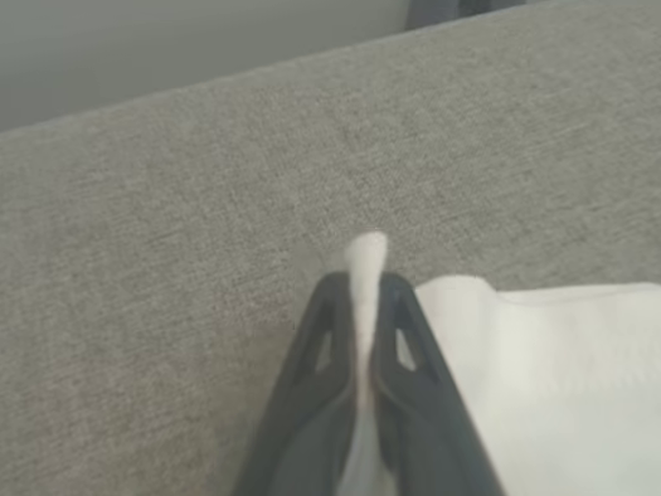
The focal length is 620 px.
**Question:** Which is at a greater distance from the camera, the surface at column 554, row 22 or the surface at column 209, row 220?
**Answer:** Comparing the surface at column 554, row 22 with the surface at column 209, row 220, the object at greater depth is the surface at column 554, row 22.

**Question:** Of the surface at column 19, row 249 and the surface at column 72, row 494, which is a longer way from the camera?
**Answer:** Comparing the surface at column 72, row 494 and the surface at column 19, row 249, the more distant object is the surface at column 19, row 249.

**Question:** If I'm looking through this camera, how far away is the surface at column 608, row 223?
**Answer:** In this image, the depth of the surface at column 608, row 223 is roughly 5.4 inches.

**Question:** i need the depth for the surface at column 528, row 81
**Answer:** The range from the camera to the surface at column 528, row 81 is 6.4 inches.

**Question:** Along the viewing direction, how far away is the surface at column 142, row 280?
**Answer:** The surface at column 142, row 280 has a depth from the camera of 4.9 inches.

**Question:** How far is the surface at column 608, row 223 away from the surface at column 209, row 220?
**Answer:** Between the surface at column 608, row 223 and the surface at column 209, row 220, the distance is 3.6 inches.

